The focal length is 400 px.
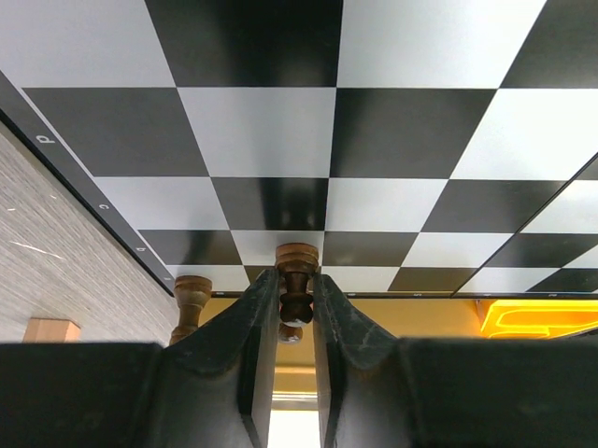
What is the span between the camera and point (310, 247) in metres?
0.15

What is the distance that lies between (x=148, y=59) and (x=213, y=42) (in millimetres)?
13

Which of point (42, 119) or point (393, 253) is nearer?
point (42, 119)

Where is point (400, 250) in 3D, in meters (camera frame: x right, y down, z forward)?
(0.037, 0.010, 0.148)

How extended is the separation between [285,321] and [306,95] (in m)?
0.09

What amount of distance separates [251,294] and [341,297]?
25 mm

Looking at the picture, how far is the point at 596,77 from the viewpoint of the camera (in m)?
0.08

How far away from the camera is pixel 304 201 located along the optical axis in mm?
119

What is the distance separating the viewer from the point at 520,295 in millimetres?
194

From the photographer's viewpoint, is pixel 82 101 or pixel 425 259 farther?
pixel 425 259

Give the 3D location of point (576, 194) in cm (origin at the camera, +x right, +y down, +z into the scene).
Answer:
(7.8, -0.8, 11.2)

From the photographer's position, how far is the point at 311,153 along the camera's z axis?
3.87 inches

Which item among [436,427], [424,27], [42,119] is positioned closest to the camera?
[436,427]

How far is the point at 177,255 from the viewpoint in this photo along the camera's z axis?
0.16 meters

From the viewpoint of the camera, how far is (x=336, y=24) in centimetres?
6.7

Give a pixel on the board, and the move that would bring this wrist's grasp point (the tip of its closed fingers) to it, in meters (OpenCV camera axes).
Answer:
(278,112), offset (-0.002, -0.043, -0.063)

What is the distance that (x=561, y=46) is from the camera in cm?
7.0

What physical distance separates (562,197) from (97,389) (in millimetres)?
124
